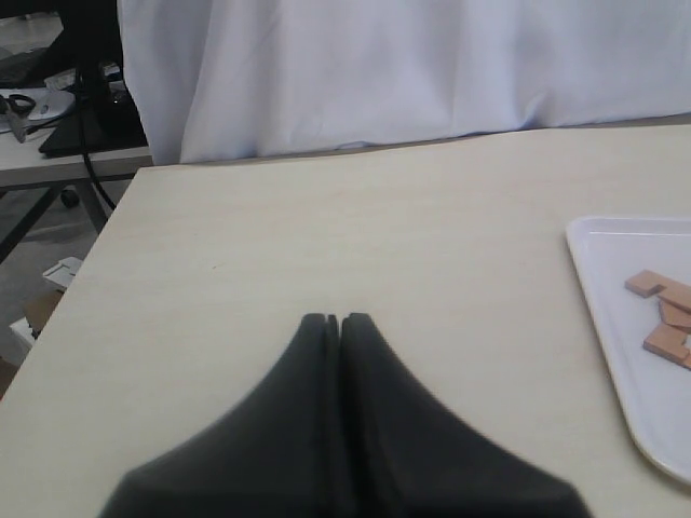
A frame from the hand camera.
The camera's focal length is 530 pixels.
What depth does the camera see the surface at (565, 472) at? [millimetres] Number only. 283
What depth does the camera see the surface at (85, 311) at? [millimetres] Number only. 451
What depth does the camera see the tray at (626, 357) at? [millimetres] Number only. 342
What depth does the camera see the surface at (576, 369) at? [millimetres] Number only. 342
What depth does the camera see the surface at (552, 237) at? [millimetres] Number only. 469
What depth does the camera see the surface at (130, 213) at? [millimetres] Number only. 586
